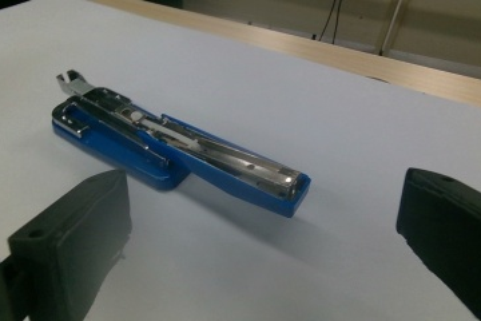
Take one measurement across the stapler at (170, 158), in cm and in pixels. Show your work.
Real size: about 4.8 cm
Opposite edges: (157, 189), (186, 123)
Apparent size = sqrt((186 - 157)^2 + (189 - 123)^2) = 72 px
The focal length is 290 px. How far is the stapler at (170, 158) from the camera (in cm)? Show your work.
Distance = focal length * real size / apparent size = 290 * 4.8 / 72 = 19.3 cm
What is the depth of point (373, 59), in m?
0.367
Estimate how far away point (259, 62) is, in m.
0.320
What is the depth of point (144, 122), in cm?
20.0
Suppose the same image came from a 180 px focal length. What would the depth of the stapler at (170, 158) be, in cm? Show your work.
Distance = focal length * real size / apparent size = 180 * 4.8 / 72 = 12.0 cm
